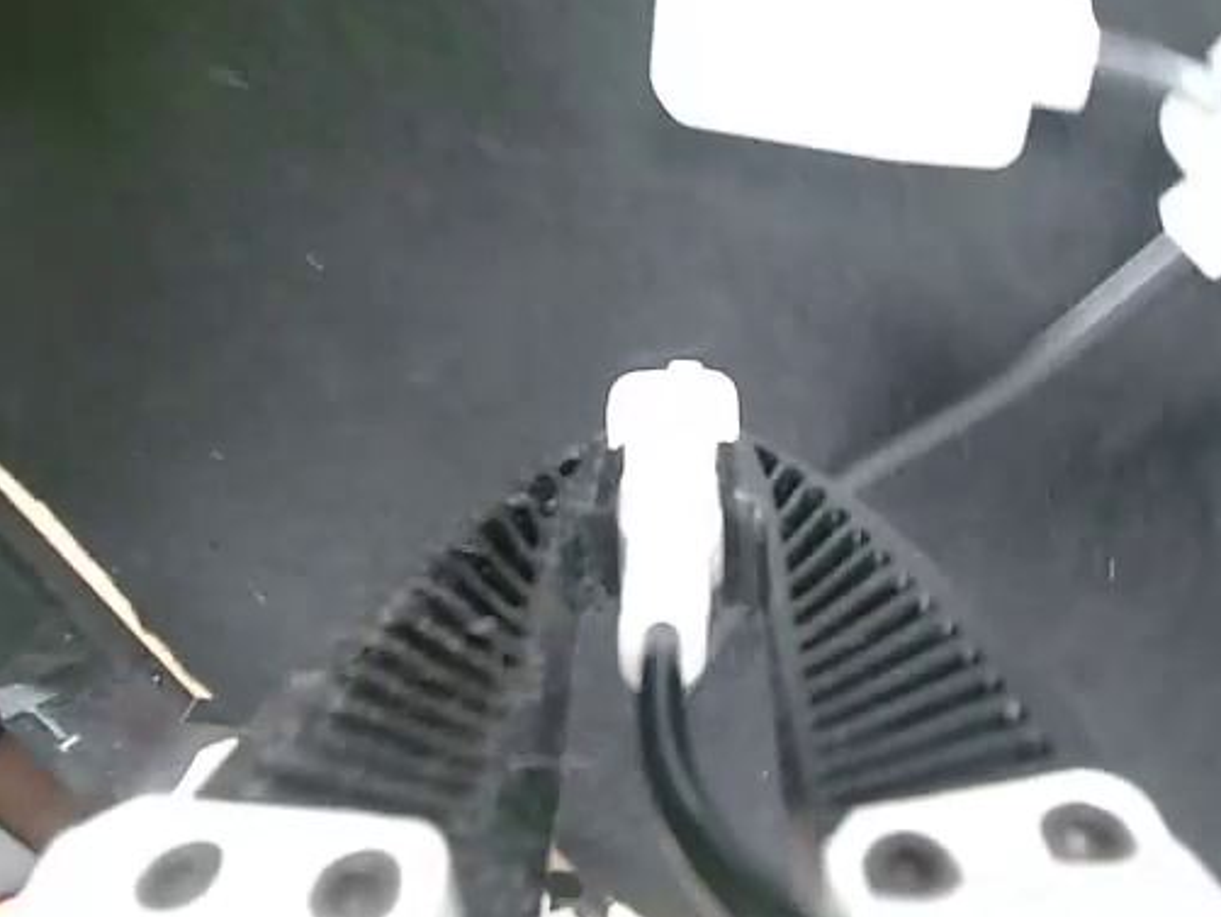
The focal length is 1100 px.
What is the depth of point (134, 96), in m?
0.17
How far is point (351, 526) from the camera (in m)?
0.21
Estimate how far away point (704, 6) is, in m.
0.16
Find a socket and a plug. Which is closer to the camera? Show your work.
Socket: pixel (845, 15), depth ~ 15.5 cm
Plug: pixel (674, 519), depth ~ 11.9 cm
Depths: 11.9 < 15.5
Closer to the camera: plug
